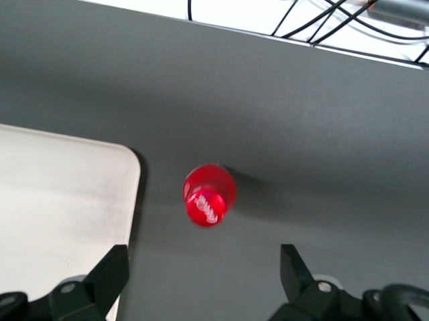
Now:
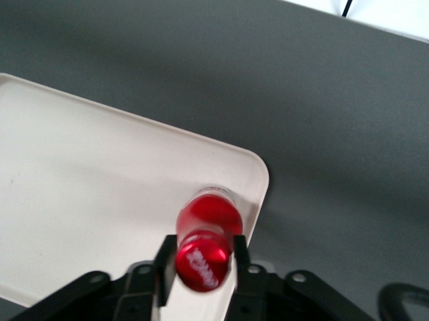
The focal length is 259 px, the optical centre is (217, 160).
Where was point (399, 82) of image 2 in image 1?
[238, 72]
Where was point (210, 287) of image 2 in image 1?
moved
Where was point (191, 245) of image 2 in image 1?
moved
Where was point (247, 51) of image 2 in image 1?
[106, 59]
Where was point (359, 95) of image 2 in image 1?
[207, 87]
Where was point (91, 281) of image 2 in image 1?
on the gripper
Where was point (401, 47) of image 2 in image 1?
[236, 43]
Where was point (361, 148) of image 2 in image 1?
[215, 132]
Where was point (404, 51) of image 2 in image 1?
[239, 46]
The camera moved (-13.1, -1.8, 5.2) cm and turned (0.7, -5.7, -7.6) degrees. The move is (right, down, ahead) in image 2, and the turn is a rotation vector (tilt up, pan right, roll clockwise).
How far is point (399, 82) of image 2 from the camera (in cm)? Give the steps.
Match in image 1: (238, 72)
Lens distortion: small
Corrected for the turn = (238, 72) rotated by (-0.7, 5.7, 7.6) degrees = (275, 79)
Parallax in x = 275 - 399 = -124 px
Pixels from centre = 275 - 217 = 58 px
Depth = (focal length * move right - pixels from centre * move ahead) / parallax = (259 * (-13.1) - 58 * 5.2) / (-124) = (-3392.9 - 301.6) / (-124) = -3694.5 / (-124) = 29.8 cm
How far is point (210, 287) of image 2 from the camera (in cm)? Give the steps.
Match in image 1: it moved, so can't triangulate
Depth by eye ~ 12.7 cm
